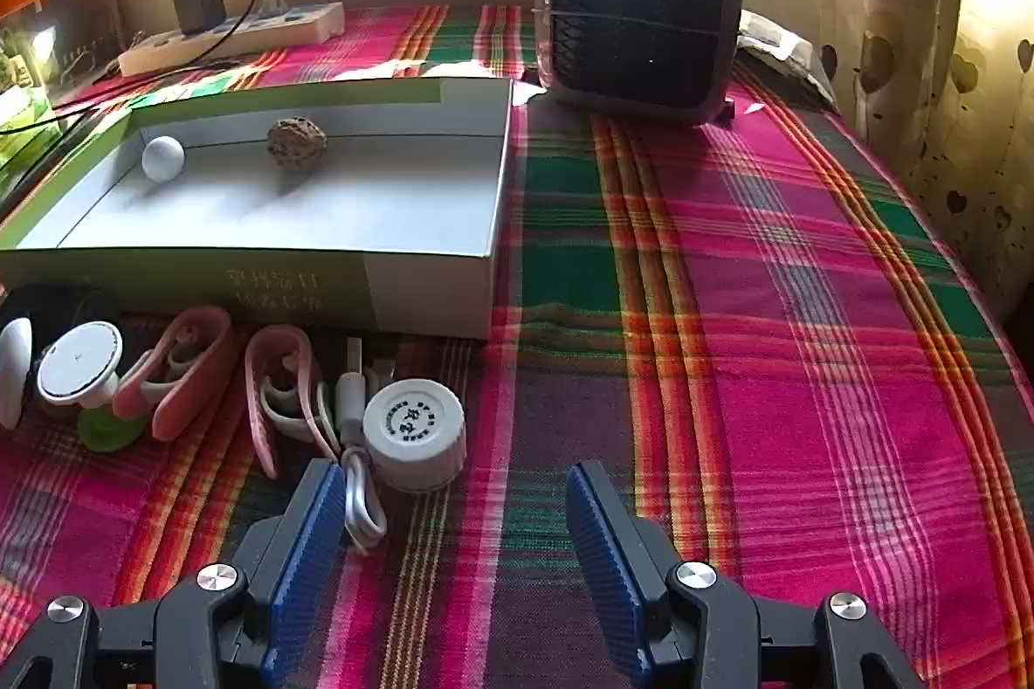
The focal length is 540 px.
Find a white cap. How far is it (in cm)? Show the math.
Pixel: (413, 424)
Edges: (410, 379), (419, 492)
Apparent size = √((419 - 410)² + (492 - 379)²) = 113 px
Real size ≈ 3.1 cm
Depth = focal length × real size / apparent size = 540 × 3.1 / 113 = 14.8 cm
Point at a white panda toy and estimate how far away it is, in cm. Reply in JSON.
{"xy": [11, 368], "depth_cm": 14.8}
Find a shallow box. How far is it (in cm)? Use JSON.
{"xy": [420, 285], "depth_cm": 16.1}
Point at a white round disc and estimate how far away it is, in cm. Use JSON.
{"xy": [81, 363], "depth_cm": 13.9}
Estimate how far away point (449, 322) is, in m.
0.171
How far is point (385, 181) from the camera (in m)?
0.247
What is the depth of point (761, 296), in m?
0.187
